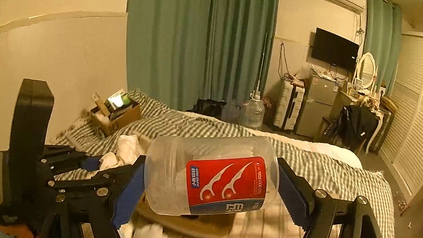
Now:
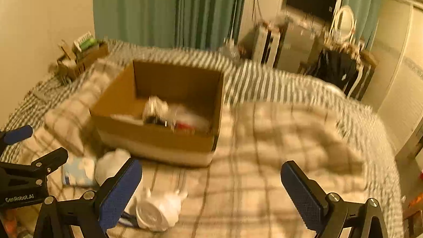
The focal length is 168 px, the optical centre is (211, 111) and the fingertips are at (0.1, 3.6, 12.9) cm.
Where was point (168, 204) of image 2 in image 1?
out of view
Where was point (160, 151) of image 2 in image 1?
[186, 224]
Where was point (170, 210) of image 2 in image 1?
out of view
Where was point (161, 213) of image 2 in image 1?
out of view
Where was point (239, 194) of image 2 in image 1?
out of view
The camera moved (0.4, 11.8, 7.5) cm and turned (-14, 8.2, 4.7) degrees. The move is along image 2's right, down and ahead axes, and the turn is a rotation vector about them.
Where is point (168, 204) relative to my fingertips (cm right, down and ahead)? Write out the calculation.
Same point in image 1: out of view, so can't triangulate
Depth by eye ≈ 16.5 cm
Right of the camera ≈ -4.9 cm
Down from the camera ≈ 10.5 cm
Offset = (right, down, depth) - fingertips = (-4.9, 10.5, 16.5) - (0.1, 3.6, 12.9) = (-5.0, 6.9, 3.6) cm
Between the fingers? no
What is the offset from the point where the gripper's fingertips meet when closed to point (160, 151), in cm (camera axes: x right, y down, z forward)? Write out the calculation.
Same point in image 1: (186, 224)
Lens distortion: too large to triangulate
Depth by eye ≈ 25.7 cm
Right of the camera ≈ -8.3 cm
Down from the camera ≈ 6.4 cm
Offset = (right, down, depth) - fingertips = (-8.3, 6.4, 25.7) - (0.1, 3.6, 12.9) = (-8.4, 2.8, 12.8) cm
Between the fingers? no
